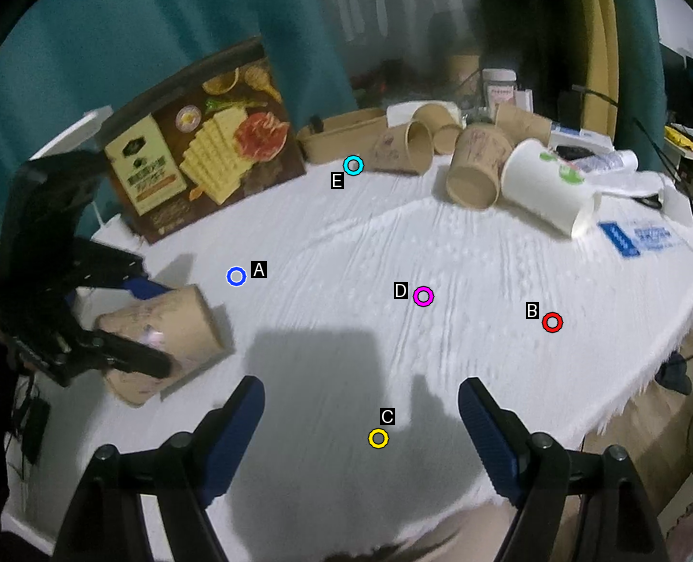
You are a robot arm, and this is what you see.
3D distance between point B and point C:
0.141 m
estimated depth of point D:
0.217 m
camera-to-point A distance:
0.306 m
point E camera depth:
0.447 m
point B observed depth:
0.167 m
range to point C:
0.150 m
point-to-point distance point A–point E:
0.263 m
